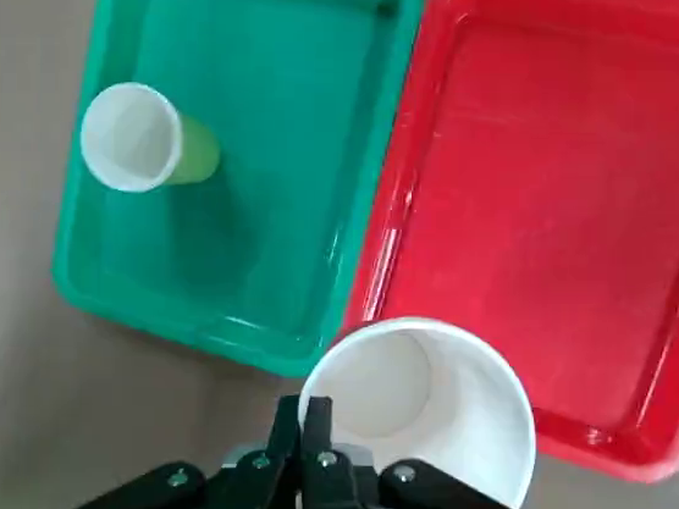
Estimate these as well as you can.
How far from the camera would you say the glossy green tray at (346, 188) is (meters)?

0.384m.

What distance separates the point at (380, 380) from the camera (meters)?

0.188m.

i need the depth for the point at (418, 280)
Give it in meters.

0.380m.

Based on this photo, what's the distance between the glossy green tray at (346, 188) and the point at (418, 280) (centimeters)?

9.4cm.

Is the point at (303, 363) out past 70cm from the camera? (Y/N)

N.

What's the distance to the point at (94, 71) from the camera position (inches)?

15.1in.

